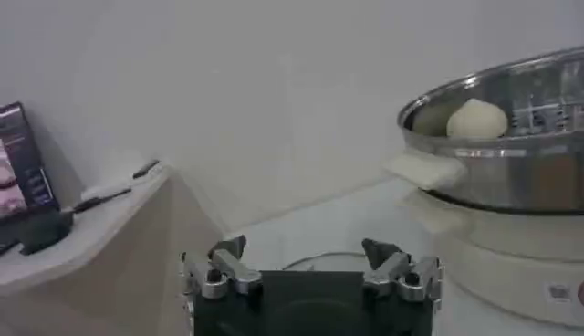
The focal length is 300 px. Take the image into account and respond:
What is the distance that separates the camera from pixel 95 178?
2.376ft

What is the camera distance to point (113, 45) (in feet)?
2.044

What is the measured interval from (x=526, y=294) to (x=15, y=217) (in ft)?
3.054

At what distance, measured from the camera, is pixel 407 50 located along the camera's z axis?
0.620 m

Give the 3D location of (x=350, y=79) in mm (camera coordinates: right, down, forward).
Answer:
(130, -189, 644)

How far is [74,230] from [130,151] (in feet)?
0.796

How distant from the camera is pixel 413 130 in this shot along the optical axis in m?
0.413

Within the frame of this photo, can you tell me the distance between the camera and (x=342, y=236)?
1.922 feet

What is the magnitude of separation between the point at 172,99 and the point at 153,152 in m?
0.137

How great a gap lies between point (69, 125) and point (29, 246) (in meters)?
0.316

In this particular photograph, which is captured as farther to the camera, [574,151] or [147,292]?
[147,292]

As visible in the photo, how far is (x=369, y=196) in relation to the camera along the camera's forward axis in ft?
2.239

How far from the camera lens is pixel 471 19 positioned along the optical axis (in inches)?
23.47

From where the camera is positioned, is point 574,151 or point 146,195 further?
point 146,195

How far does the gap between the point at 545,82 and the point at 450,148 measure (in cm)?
26.6

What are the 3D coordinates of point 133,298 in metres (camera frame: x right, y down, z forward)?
(-0.445, 0.368, 0.850)

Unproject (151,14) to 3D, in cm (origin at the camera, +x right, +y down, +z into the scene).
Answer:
(-27.8, -31.0, 60.2)

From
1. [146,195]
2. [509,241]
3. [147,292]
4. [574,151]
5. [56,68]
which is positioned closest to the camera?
[574,151]

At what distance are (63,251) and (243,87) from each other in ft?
1.419

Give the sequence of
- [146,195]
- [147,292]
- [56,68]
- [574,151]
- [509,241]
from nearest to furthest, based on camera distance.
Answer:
[574,151] → [509,241] → [146,195] → [56,68] → [147,292]

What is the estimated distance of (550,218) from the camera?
0.250m

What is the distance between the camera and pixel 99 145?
2.290 feet

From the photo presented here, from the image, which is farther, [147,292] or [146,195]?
[147,292]
